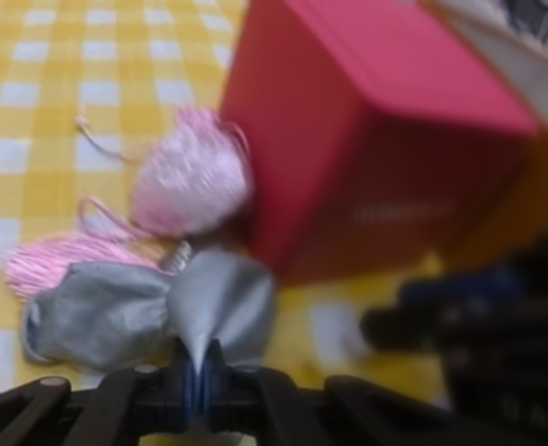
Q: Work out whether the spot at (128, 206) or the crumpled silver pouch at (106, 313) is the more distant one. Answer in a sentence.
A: As for the spot at (128, 206) and the crumpled silver pouch at (106, 313), the farther away is the spot at (128, 206).
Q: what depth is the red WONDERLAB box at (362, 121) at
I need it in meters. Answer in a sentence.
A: The camera's distance to the red WONDERLAB box at (362, 121) comes out to 0.14 m.
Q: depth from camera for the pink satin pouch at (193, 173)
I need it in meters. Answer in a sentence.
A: The distance between the lens and the pink satin pouch at (193, 173) is 0.20 m.
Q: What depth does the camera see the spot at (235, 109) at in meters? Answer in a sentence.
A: The camera is separated from the spot at (235, 109) by 0.22 m.
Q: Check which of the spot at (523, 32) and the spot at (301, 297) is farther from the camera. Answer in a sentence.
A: Measured from the camera, the farther of the spot at (523, 32) and the spot at (301, 297) is the spot at (523, 32).
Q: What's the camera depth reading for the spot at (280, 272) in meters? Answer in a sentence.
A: The camera is separated from the spot at (280, 272) by 0.21 m.
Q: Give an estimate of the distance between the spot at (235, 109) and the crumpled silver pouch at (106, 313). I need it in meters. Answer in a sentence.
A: The spot at (235, 109) and the crumpled silver pouch at (106, 313) are 0.13 m apart.
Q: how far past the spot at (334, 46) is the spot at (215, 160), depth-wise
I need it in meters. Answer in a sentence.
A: Depth-wise, the spot at (215, 160) exceeds the spot at (334, 46) by 0.05 m.
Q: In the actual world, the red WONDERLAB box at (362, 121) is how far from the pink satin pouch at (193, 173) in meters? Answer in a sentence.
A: Taking depth into account, the red WONDERLAB box at (362, 121) and the pink satin pouch at (193, 173) are 0.09 m apart.
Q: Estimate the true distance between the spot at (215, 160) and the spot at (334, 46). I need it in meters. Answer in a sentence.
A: Measured point to point, the spot at (215, 160) and the spot at (334, 46) are 0.08 m apart.
